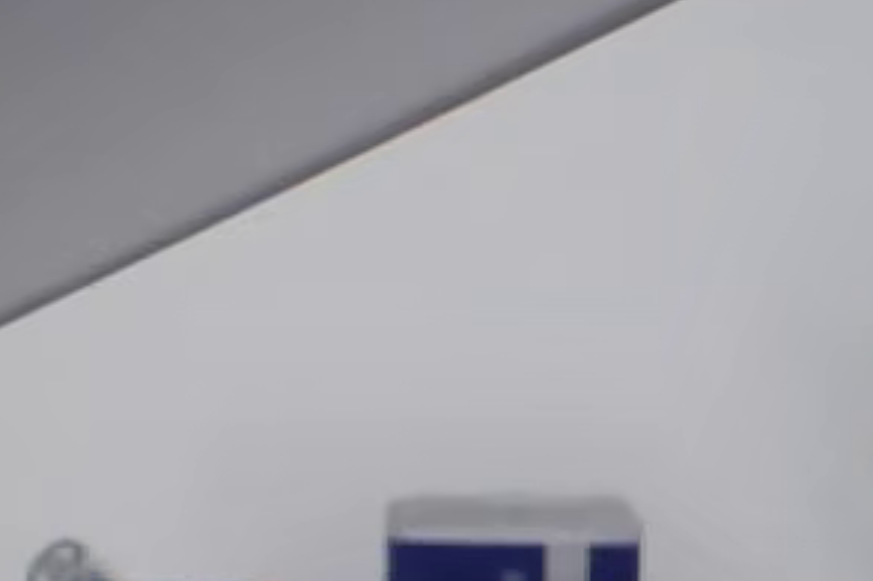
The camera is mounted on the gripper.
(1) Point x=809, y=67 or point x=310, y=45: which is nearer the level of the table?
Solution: point x=809, y=67
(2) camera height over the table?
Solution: 23.9 cm
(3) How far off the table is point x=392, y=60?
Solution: 1.7 cm
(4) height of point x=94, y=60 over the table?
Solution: 5.0 cm
